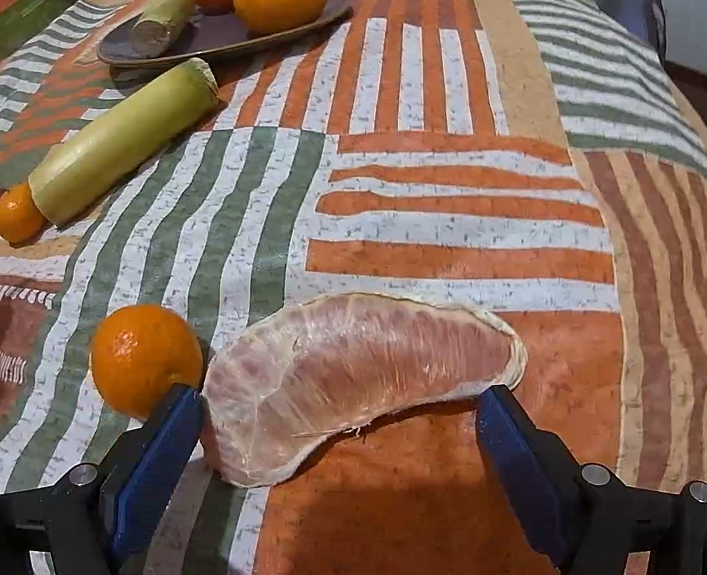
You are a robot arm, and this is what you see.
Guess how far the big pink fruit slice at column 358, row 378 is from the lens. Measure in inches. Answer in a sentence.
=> Looking through the camera, the big pink fruit slice at column 358, row 378 is about 4.5in away.
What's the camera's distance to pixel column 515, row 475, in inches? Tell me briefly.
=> The camera is separated from pixel column 515, row 475 by 3.2in.
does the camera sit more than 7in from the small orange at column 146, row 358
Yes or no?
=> no
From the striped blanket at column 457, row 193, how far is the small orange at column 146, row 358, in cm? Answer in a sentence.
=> Measured point to point, the striped blanket at column 457, row 193 and the small orange at column 146, row 358 are 13.0cm apart.
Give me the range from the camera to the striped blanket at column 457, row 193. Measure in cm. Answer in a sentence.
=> The striped blanket at column 457, row 193 appears at a camera distance of 16.0cm.
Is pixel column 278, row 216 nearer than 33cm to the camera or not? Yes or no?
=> yes
